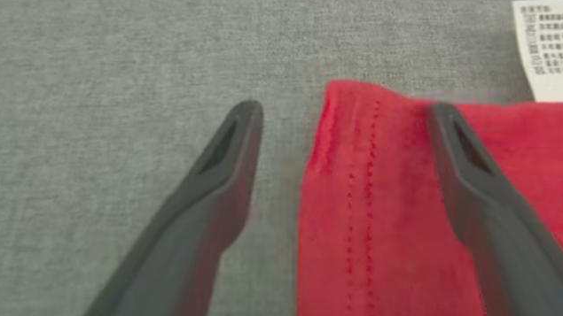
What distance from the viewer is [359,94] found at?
125mm

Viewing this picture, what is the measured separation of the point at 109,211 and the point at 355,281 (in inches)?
2.68

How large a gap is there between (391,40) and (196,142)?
69 millimetres

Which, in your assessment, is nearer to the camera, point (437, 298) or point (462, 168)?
point (462, 168)

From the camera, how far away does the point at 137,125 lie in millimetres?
136

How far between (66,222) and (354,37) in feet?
0.321

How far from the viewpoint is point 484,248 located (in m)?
0.071

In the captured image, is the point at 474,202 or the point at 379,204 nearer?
the point at 474,202

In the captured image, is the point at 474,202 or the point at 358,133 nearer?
the point at 474,202

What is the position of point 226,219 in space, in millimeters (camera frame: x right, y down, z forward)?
(-10, 11, 86)

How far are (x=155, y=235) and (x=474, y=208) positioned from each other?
5.4cm

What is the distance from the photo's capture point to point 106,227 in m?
0.127

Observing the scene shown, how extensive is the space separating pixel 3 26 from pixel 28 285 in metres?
0.091

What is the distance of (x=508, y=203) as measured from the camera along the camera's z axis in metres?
0.071

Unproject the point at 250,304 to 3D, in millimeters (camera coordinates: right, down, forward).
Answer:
(-7, 35, 115)

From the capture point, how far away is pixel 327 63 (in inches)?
5.36

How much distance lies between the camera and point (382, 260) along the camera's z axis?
10.8cm

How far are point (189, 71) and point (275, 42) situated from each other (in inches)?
1.12

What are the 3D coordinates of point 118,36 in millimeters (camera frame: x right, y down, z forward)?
(-54, -41, 151)

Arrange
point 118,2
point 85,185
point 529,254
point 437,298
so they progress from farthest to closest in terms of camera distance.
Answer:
1. point 118,2
2. point 85,185
3. point 437,298
4. point 529,254

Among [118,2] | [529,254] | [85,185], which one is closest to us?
[529,254]

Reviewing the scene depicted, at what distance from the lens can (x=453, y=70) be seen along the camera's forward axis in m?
0.129

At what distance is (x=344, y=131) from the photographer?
0.399 ft
